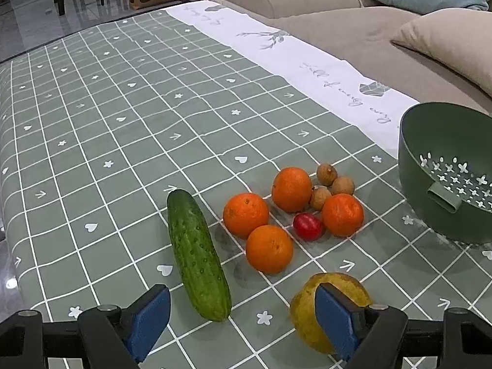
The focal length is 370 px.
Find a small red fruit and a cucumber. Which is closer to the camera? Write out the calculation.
Small red fruit: pixel (306, 225), depth: about 35.4 cm
Cucumber: pixel (197, 262), depth: about 31.0 cm
Depths: 31.0 < 35.4
Answer: cucumber
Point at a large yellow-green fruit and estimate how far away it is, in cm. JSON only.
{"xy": [301, 309], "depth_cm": 26.6}
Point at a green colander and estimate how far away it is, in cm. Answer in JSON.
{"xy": [472, 181], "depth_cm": 42.1}
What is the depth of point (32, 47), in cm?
200.2
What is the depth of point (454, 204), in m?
0.285
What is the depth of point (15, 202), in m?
0.407
